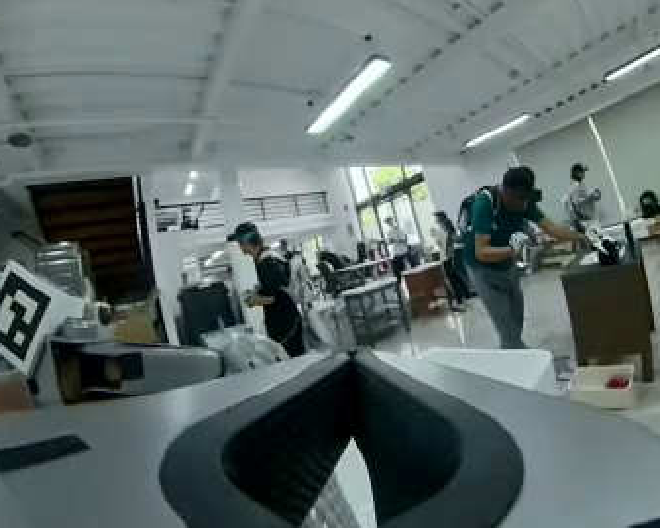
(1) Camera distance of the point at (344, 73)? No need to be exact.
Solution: The point at (344, 73) sits about 8ft away.
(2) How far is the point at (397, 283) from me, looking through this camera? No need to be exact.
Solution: It's roughly 13ft from the lens.
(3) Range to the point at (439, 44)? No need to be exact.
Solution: Looks like 7ft.
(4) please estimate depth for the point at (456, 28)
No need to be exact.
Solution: 6ft.
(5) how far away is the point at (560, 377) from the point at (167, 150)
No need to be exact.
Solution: About 13ft apart.
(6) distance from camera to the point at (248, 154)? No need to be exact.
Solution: Estimated at 11ft.
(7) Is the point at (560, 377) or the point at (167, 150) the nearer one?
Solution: Looks like the point at (560, 377).
